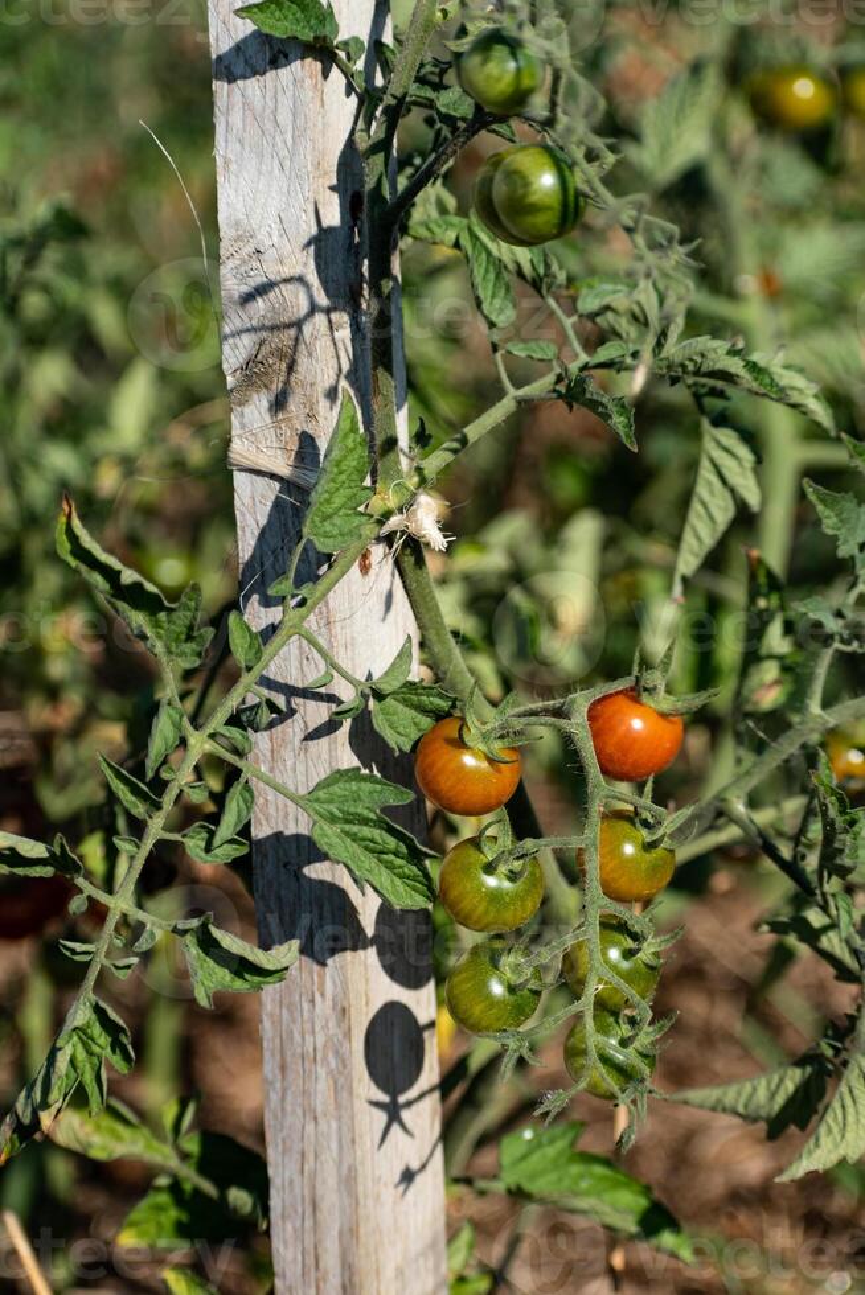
[request] How long is it, the orange ripening tomato located at (x=463, y=771)? Report lengths in millimetres. Just the number.
[reply] 30
[request] Measure longest side of the green leaf located at (x=586, y=1185). Report lengths in millimetres. Just the number.
[reply] 77
[request] width of the cluster of tomatoes located at (x=519, y=884)? Report lengths in millimetres. Just the number.
[reply] 65
